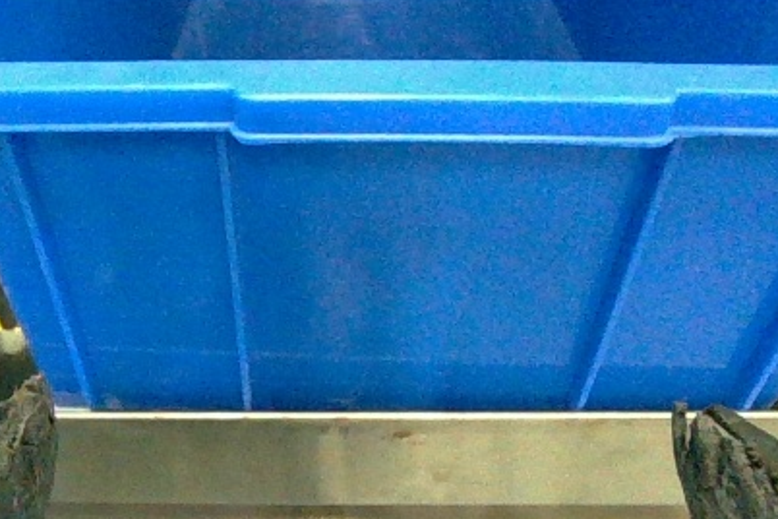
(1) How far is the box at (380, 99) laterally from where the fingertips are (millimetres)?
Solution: 12 mm to the right
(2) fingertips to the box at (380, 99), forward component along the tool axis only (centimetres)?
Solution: Roughly 12.0 cm
